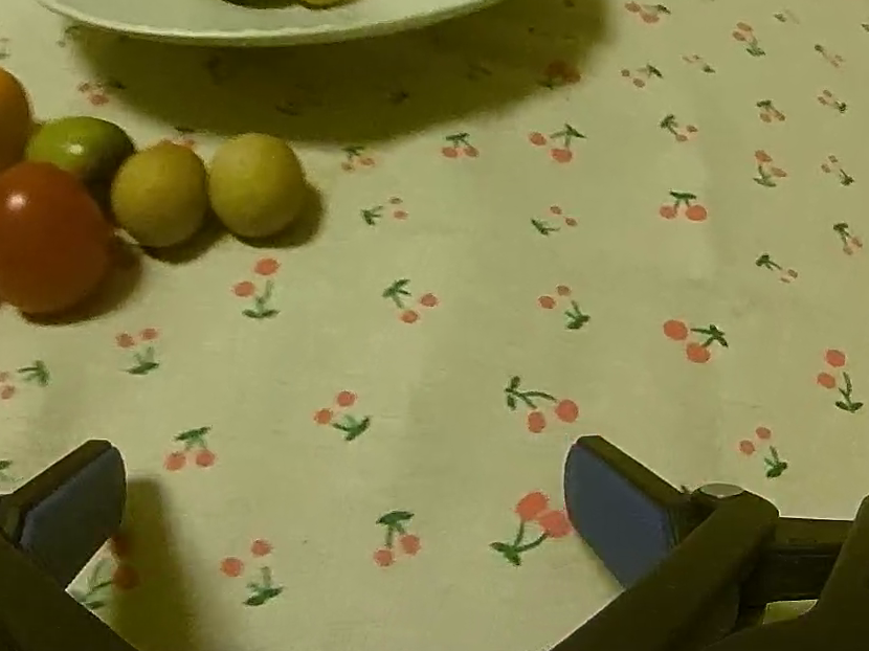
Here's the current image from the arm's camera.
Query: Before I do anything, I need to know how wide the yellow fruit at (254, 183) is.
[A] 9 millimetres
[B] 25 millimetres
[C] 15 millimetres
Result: B
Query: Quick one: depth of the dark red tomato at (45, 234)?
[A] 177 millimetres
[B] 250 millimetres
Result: A
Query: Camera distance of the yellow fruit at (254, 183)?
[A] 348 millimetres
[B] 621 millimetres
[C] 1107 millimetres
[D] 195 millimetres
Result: D
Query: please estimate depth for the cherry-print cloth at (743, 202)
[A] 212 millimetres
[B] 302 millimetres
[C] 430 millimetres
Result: A
